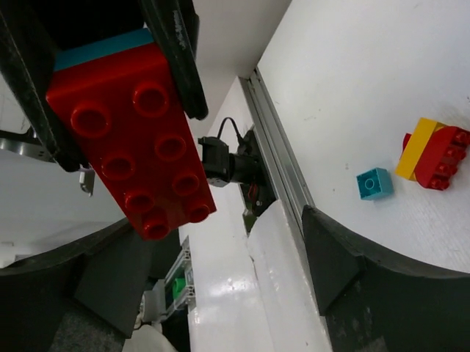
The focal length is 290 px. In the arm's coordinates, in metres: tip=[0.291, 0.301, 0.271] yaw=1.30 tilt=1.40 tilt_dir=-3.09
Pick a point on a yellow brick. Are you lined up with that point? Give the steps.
Yellow brick: pixel (427, 126)
Where the gripper would land if lowered straight down: right of the image
Gap right in the image ≈ 0.000 m
Gap up in the image ≈ 0.108 m
Image right, in the arm's axes = (cos(yaw), sin(yaw)) = (cos(1.30), sin(1.30)) = (0.267, 0.964)
Image up, in the arm's axes = (-sin(yaw), cos(yaw)) = (-0.964, 0.267)
Move = gap right · image right + gap up · image up = 0.000 · (0.267, 0.964) + 0.108 · (-0.964, 0.267) = (-0.104, 0.029) m
Target = tip + move = (0.291, 0.301) + (-0.104, 0.029) = (0.187, 0.330) m
Length of the move = √((-0.104)² + 0.029²) = 0.108 m
Lined up (within 0.02 m)? 0.108 ≥ 0.02, so no
